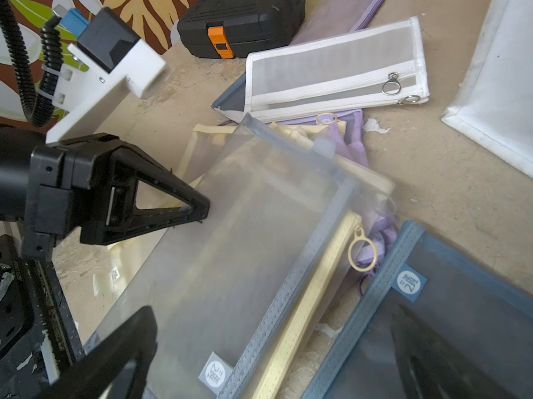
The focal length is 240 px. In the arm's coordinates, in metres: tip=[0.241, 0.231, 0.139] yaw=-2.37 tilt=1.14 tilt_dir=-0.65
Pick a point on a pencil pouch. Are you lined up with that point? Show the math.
Pencil pouch: pixel (245, 236)
Going straight down, the gripper lands at: (321, 352)
Gap right in the image ~ -0.055 m
Gap up in the image ~ 0.080 m
Image right, in the arm's axes = (cos(yaw), sin(yaw)) = (cos(-2.37), sin(-2.37)) = (-0.717, -0.697)
Image up, in the arm's axes = (-sin(yaw), cos(yaw)) = (0.697, -0.717)
Move = gap right * image right + gap up * image up = -0.055 * (-0.717, -0.697) + 0.080 * (0.697, -0.717) = (0.095, -0.019) m
Target = tip + move = (0.241, 0.231) + (0.095, -0.019) = (0.336, 0.212) m
Distance to move = sqrt(0.095**2 + (-0.019)**2) = 0.097 m
Lined up (within 0.02 m)? 0.097 >= 0.02, so no
